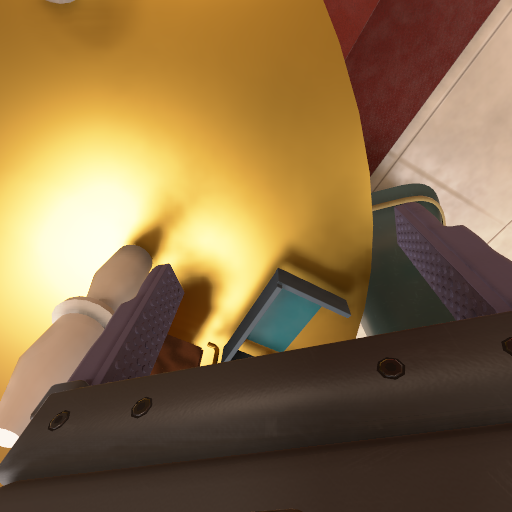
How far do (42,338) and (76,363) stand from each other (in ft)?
0.138

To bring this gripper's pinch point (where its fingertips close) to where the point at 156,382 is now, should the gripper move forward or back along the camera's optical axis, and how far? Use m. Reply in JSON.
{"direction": "back", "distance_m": 0.083}

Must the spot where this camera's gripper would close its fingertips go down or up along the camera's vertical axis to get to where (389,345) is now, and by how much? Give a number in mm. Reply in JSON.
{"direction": "down", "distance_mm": 19}

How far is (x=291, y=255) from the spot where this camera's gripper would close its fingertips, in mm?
294

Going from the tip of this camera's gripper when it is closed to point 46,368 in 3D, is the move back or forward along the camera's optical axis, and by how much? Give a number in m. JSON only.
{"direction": "forward", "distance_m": 0.106}

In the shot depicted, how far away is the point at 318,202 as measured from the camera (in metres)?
0.401

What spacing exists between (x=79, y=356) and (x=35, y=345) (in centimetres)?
3.8

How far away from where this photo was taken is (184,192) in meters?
0.401

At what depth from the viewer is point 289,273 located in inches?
17.43

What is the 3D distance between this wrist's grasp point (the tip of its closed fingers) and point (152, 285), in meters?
0.062

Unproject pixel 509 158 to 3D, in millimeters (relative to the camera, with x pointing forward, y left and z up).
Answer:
(1092, -905, 348)

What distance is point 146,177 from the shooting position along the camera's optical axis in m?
0.393

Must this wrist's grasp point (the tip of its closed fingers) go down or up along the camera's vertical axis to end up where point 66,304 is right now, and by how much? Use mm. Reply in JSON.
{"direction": "down", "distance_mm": 52}

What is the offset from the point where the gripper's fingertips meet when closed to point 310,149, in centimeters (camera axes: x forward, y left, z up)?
(21.6, -5.4, 12.7)

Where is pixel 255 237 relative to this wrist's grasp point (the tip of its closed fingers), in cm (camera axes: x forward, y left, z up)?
(27.9, 1.2, 2.5)

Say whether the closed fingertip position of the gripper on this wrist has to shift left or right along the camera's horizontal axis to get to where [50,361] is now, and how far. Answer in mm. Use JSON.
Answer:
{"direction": "left", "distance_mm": 188}

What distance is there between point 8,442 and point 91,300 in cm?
13.1

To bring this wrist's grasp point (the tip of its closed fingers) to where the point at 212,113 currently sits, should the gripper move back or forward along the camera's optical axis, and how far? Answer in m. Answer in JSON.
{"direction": "forward", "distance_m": 0.200}

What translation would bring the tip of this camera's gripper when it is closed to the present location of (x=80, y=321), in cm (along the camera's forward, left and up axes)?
(15.4, 18.7, -6.7)

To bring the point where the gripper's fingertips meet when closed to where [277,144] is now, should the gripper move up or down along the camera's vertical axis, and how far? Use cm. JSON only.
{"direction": "up", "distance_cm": 13.2}
